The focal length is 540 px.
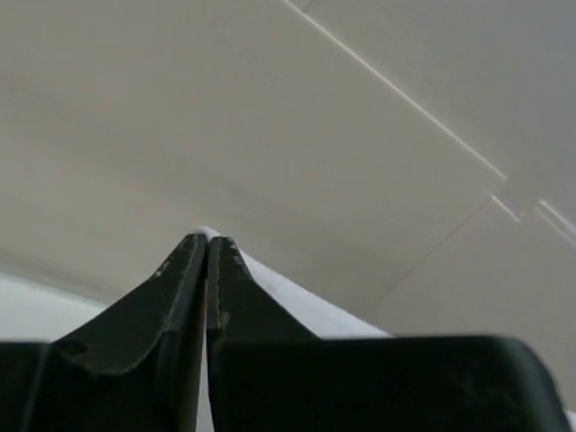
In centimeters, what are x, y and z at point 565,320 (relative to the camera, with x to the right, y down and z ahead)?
(41.2, 15.5, 86.5)

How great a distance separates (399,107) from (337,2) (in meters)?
0.207

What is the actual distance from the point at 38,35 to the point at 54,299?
0.397 metres

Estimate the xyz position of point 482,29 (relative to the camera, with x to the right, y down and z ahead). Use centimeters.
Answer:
(26.4, -25.5, 75.8)

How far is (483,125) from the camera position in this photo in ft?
2.858

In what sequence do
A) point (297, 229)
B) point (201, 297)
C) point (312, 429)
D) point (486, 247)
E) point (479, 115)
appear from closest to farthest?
point (312, 429) → point (201, 297) → point (479, 115) → point (297, 229) → point (486, 247)

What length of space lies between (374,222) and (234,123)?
1.149 ft

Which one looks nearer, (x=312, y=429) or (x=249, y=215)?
(x=312, y=429)

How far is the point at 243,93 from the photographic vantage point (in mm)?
714

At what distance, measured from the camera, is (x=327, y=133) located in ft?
2.651

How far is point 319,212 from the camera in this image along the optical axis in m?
0.912

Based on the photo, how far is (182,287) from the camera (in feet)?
0.340

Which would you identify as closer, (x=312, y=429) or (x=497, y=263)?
(x=312, y=429)

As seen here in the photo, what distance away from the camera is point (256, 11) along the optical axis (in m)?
0.646

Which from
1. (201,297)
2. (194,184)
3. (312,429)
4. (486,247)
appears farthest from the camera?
(486,247)

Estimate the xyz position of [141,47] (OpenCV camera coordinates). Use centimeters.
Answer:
(-17.5, -20.2, 62.5)

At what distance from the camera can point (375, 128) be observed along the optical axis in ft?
2.725

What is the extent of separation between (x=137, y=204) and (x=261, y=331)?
0.726m

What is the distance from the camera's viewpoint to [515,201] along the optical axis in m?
0.977

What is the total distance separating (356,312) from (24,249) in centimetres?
66.1

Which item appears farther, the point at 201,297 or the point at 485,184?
the point at 485,184

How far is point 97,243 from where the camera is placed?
0.794 m

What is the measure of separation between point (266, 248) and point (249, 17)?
41.0 centimetres
